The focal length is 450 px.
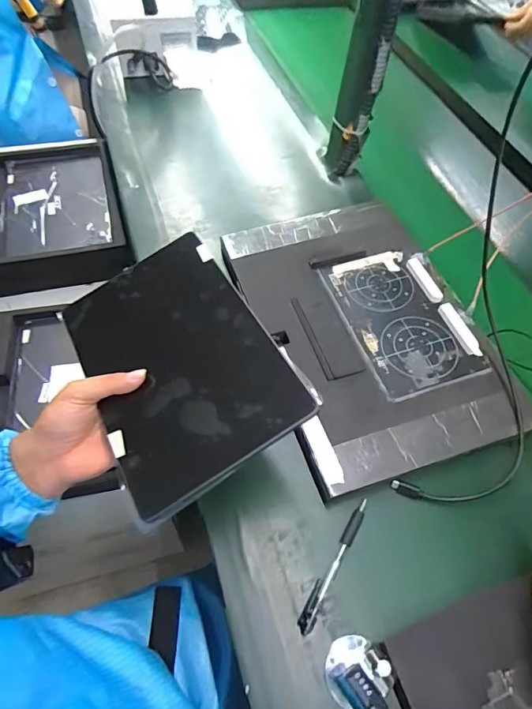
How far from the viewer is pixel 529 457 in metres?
0.478

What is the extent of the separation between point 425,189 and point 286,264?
0.730 m

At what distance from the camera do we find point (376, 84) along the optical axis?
0.626 meters

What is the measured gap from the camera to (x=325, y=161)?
0.761 metres

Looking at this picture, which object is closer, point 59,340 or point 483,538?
point 483,538

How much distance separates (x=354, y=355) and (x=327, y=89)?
90.3 centimetres

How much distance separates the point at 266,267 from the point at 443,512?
0.359 m

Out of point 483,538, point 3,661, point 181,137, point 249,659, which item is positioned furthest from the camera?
point 181,137

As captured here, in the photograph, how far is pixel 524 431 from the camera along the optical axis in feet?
1.586

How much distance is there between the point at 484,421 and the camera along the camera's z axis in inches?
19.26

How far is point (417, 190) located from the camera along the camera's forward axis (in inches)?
45.38

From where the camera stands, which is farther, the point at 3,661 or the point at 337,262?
the point at 337,262

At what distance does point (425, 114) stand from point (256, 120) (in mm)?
447

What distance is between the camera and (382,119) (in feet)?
3.484

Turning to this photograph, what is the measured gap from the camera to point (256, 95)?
0.867 meters

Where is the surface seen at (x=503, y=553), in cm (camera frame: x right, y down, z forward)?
(22.5, 18.9, 42.5)

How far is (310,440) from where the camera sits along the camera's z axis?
1.522 feet

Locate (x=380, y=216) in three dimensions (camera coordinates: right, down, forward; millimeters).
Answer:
(170, -204, 663)

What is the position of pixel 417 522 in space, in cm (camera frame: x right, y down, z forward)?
(15.4, 17.0, 45.3)

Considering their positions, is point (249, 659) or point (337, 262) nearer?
point (249, 659)

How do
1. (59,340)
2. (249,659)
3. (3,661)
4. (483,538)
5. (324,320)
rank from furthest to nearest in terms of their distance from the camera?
1. (59,340)
2. (324,320)
3. (483,538)
4. (249,659)
5. (3,661)

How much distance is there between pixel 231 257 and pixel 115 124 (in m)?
0.402

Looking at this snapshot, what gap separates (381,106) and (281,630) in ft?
3.522
